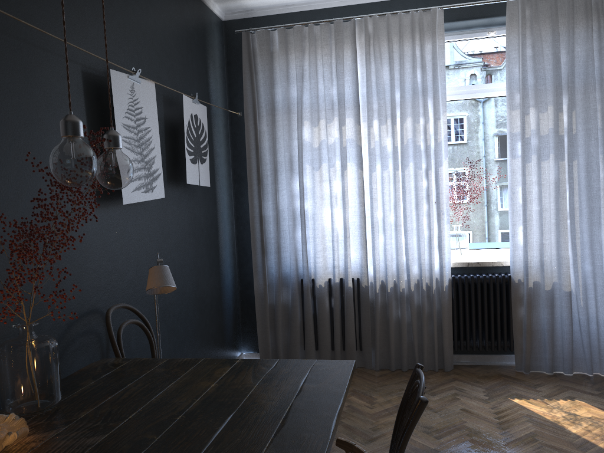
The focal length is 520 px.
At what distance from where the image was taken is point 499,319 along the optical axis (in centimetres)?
402

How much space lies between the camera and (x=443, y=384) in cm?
381

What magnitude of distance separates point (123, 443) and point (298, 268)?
293 cm

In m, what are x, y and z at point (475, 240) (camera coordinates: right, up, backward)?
(1.45, -0.05, -4.37)

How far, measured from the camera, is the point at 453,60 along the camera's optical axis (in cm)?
431

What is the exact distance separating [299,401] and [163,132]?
2165mm

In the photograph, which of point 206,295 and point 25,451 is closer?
point 25,451

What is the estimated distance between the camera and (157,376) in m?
2.01

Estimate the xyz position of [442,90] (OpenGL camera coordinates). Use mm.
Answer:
(1071, 1098, -3981)

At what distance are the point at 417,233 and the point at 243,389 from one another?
2567mm

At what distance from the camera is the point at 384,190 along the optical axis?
160 inches

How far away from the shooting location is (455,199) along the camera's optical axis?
4.31m

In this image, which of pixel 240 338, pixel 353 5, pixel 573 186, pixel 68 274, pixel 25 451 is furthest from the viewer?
pixel 240 338

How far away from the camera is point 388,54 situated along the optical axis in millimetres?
4028

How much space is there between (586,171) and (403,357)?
6.34 ft

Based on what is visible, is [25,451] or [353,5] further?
[353,5]

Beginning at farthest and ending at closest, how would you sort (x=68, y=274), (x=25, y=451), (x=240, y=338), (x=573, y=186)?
1. (x=240, y=338)
2. (x=573, y=186)
3. (x=68, y=274)
4. (x=25, y=451)

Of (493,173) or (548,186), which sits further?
(493,173)

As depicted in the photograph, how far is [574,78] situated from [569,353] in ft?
6.58

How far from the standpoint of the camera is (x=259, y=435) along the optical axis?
1448mm

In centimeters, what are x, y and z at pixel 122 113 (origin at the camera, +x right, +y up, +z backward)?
(-90, 61, -263)

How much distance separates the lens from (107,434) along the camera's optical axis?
1504mm

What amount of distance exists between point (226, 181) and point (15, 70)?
7.88 feet
